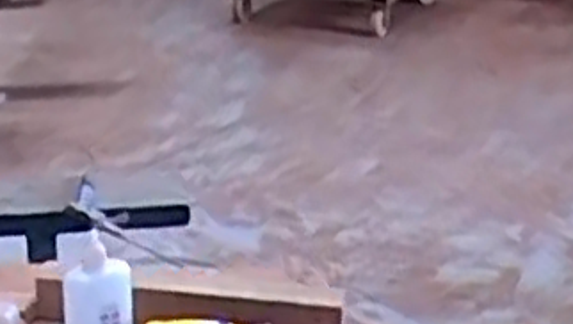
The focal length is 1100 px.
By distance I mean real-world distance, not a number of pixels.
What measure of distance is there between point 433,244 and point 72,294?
6.242 ft

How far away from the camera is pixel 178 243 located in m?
2.421

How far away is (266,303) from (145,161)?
217.8 cm

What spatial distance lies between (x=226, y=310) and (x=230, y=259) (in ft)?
5.433

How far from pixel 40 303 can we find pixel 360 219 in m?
1.948

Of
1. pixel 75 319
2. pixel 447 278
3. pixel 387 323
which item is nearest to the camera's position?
pixel 75 319

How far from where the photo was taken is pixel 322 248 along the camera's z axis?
2601 mm

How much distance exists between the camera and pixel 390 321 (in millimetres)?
2225

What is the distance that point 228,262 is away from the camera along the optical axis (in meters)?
2.447

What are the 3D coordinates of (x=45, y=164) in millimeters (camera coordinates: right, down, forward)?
(-600, 7, 2705)

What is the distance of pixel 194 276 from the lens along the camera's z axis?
2361 mm

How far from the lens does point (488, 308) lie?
7.613ft

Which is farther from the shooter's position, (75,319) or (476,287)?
(476,287)

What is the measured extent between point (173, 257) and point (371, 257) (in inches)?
18.47

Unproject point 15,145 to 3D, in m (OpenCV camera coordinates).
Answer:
(-0.703, -0.044, 2.810)

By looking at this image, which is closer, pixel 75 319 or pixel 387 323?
pixel 75 319

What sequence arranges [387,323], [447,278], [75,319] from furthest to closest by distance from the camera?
[447,278], [387,323], [75,319]

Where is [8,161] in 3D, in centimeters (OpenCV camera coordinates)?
(-68.7, -0.2, 267.4)

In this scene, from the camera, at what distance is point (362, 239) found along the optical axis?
104.06 inches

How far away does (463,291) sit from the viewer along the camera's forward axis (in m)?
2.384

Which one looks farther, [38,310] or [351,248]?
[351,248]

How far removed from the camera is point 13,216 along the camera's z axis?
4.886 ft

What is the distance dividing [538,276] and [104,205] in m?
1.215
